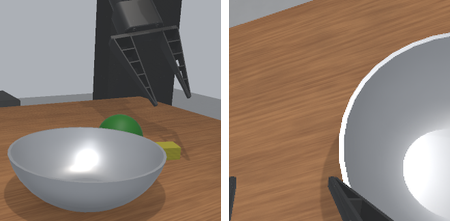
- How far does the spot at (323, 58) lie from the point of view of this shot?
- 28.7 cm.
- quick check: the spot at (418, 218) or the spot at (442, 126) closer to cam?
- The spot at (418, 218).
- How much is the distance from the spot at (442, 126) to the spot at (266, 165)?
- 14.2 cm.
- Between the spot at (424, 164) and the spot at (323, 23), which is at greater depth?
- The spot at (323, 23).
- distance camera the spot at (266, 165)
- 23.8 cm.
